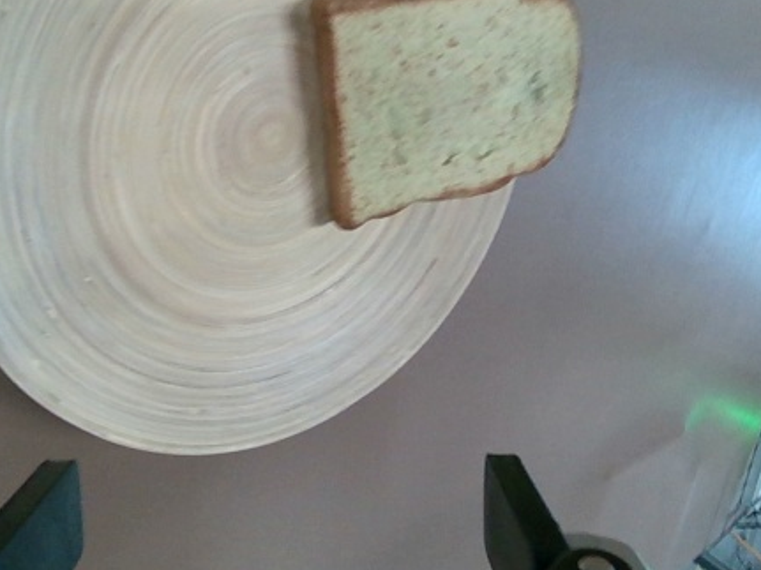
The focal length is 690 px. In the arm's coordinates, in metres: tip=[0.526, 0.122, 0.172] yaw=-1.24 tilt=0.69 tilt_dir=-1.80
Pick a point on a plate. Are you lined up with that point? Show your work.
Plate: pixel (147, 170)
Going straight down, the gripper lands at: (85, 238)
Error right in the image ≈ 0.033 m
Error up in the image ≈ 0.019 m
Image right, in the arm's axes = (cos(yaw), sin(yaw)) = (cos(-1.24), sin(-1.24)) = (0.325, -0.946)
Image up, in the arm's axes = (-sin(yaw), cos(yaw)) = (0.946, 0.325)
Move = error right × image right + error up × image up = 0.033 × (0.325, -0.946) + 0.019 × (0.946, 0.325) = (0.029, -0.025) m
Goal = tip + move = (0.526, 0.122) + (0.029, -0.025) = (0.555, 0.097) m
Length of the move = √(0.029² + (-0.025)²) = 0.038 m
Lined up (within 0.02 m)? 0.038 ≥ 0.02, so no
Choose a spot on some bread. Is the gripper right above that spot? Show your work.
Bread: pixel (445, 103)
Going straight down, the gripper lands at: (85, 238)
Error right in the image ≈ 0.180 m
Error up in the image ≈ 0.030 m
Image right, in the arm's axes = (cos(yaw), sin(yaw)) = (cos(-1.24), sin(-1.24)) = (0.325, -0.946)
Image up, in the arm's axes = (-sin(yaw), cos(yaw)) = (0.946, 0.325)
Move = error right × image right + error up × image up = 0.180 × (0.325, -0.946) + 0.030 × (0.946, 0.325) = (0.087, -0.161) m
Goal = tip + move = (0.526, 0.122) + (0.087, -0.161) = (0.613, -0.039) m
Length of the move = √(0.087² + (-0.161)²) = 0.183 m
Lined up (within 0.02 m)? 0.183 ≥ 0.02, so no
